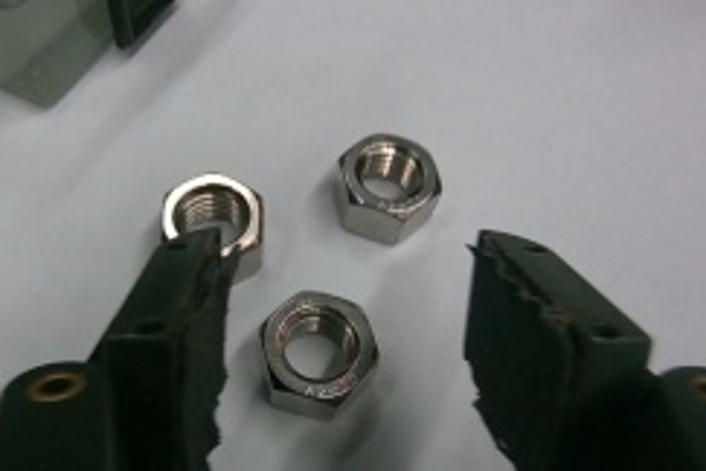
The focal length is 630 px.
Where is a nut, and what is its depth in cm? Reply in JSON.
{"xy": [387, 158], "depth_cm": 14.1}
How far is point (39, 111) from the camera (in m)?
0.152
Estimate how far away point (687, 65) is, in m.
0.174
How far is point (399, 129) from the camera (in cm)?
15.6
